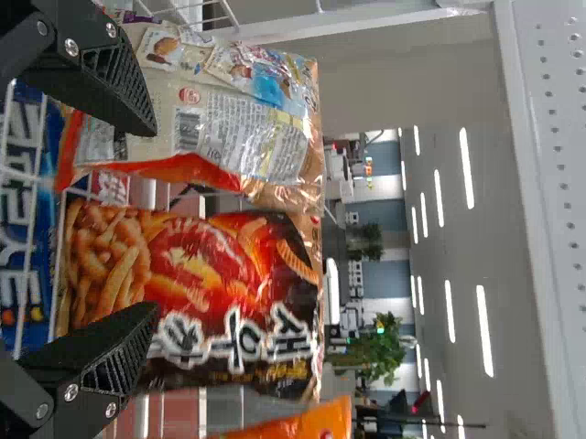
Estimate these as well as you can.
Query: Estimate depth: the point at (x=368, y=80). No need to be exact. Use a full sentence.
Result: The distance from the camera to the point at (x=368, y=80) is 1667 mm.
Query: In the actual world, the point at (x=58, y=53) is how far from the point at (x=544, y=153)? No need to be exact. Use a full sentence.
Result: As the crow flies, the point at (x=58, y=53) to the point at (x=544, y=153) is 318 mm.
Query: How far does the point at (x=544, y=153) lie from the point of view of this shot? No need to be exact. Use a full sentence.
Result: The camera is separated from the point at (x=544, y=153) by 281 mm.
Query: What is the depth value of the point at (x=181, y=368)? No need to be exact. Use a full sentence.
Result: The point at (x=181, y=368) sits 249 mm from the camera.
Query: Need the camera-distance difference: the point at (x=163, y=124) minus the point at (x=147, y=334). No need to be exact. Use a full sentence.
Result: With the point at (x=147, y=334) set to zero depth, the point at (x=163, y=124) sits at 108 mm.
Query: I want to know how far the point at (x=181, y=368) is from the point at (x=163, y=124). No need to be exact. Use a full sentence.
Result: The straight-line distance between the point at (x=181, y=368) and the point at (x=163, y=124) is 173 mm.
Query: Tell me the distance between the camera and the point at (x=58, y=53). No need to be exact. Use a full sentence.
Result: In this image, the depth of the point at (x=58, y=53) is roughly 100 mm.
Query: how far away is the point at (x=310, y=331) from the point at (x=368, y=80)
No need to be exact. Use a full sentence.
Result: Taking depth into account, the point at (x=368, y=80) and the point at (x=310, y=331) are 1593 mm apart.
